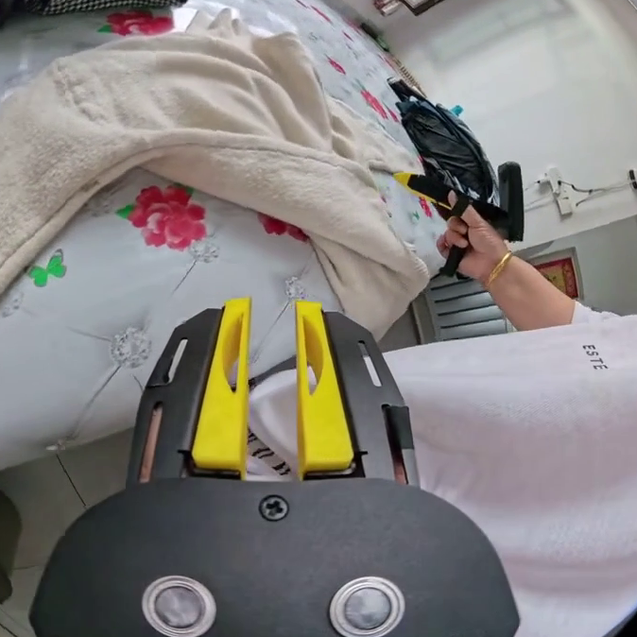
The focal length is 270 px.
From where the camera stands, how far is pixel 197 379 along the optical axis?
0.253 ft

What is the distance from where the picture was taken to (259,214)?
29.4cm

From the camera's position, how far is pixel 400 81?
0.956m

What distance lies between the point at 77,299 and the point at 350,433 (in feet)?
0.713

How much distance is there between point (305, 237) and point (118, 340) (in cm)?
24.9

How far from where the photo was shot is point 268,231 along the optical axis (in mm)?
298

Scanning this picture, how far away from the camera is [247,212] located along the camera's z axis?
0.282 meters

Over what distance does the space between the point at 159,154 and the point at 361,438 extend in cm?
26.2

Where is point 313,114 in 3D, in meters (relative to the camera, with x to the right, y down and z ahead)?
(0.002, -0.346, 0.374)

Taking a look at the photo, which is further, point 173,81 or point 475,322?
point 475,322

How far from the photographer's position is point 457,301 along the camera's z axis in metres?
1.777

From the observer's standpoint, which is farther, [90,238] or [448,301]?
[448,301]

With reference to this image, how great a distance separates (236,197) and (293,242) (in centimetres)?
9.1

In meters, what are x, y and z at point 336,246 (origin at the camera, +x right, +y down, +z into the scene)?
(0.026, -0.096, 0.348)

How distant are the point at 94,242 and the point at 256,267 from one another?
0.163 meters

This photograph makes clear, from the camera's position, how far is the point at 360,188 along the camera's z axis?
362mm

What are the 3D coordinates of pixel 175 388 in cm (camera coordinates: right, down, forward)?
(-4.4, 2.2, 7.3)

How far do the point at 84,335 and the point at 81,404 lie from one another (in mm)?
56

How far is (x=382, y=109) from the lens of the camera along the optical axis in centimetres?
74.4

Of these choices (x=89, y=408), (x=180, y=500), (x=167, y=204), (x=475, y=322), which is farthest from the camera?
(x=475, y=322)

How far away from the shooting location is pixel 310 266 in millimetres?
329

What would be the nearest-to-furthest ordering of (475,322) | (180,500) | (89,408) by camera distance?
(180,500)
(89,408)
(475,322)

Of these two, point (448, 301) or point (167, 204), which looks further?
point (448, 301)
